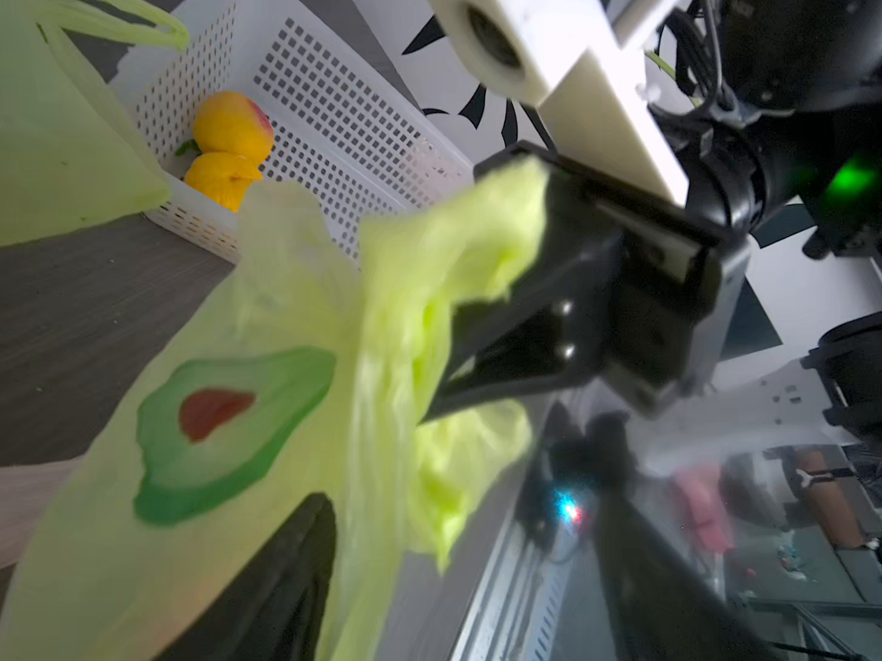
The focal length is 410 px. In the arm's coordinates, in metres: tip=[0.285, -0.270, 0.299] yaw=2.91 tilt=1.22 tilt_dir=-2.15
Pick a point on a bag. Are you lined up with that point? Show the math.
Bag: at (7, 153)
Going straight down, the gripper lands at: (161, 566)
Offset right in the picture ≈ -0.131 m
Offset up in the picture ≈ 0.117 m
Picture right, in the arm's axes = (cos(yaw), sin(yaw)) = (cos(2.91), sin(2.91)) = (-0.973, 0.230)
Picture up, in the arm's axes = (-sin(yaw), cos(yaw)) = (-0.230, -0.973)
Move = offset right * picture right + offset up * picture up = -0.131 * (-0.973, 0.230) + 0.117 * (-0.230, -0.973) = (0.101, -0.144) m
New position = tip + move = (0.285, -0.270) + (0.101, -0.144) = (0.386, -0.414) m
Distance to move = sqrt(0.101^2 + (-0.144)^2) = 0.176 m
Lined up (within 0.02 m)? 0.176 >= 0.02, so no
